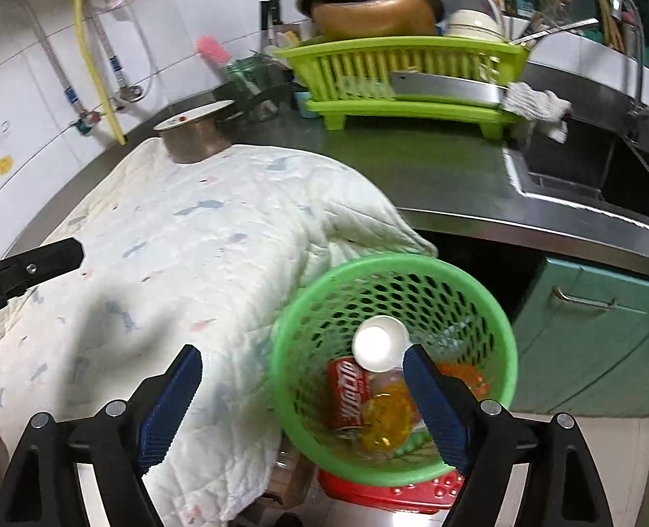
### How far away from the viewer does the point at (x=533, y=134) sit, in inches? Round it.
Approx. 13 in.

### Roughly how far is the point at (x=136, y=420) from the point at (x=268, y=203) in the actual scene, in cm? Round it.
Approx. 34 cm.

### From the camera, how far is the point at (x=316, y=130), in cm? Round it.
Approx. 55 cm.

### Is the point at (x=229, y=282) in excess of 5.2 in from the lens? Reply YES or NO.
YES.

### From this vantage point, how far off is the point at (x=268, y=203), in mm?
Approx. 375 mm.

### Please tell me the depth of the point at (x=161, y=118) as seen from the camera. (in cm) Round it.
Approx. 64 cm.

